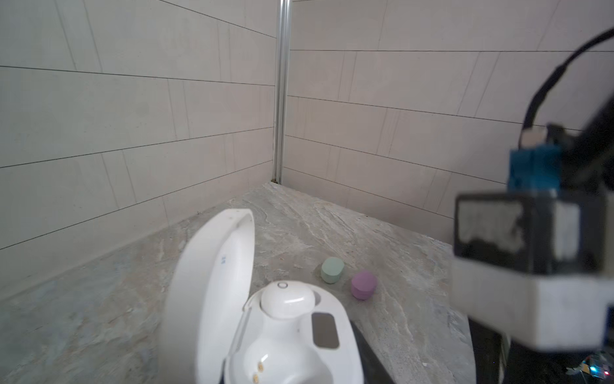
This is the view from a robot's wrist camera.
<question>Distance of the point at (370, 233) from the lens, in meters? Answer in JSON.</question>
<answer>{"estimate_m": 0.628}</answer>
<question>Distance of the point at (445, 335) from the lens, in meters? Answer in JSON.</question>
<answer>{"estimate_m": 0.378}</answer>
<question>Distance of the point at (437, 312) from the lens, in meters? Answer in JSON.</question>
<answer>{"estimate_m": 0.418}</answer>
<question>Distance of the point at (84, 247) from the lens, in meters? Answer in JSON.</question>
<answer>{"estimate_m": 0.437}</answer>
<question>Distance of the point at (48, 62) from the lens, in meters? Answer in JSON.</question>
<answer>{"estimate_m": 0.341}</answer>
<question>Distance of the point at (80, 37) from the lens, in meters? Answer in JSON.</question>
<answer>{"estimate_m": 0.365}</answer>
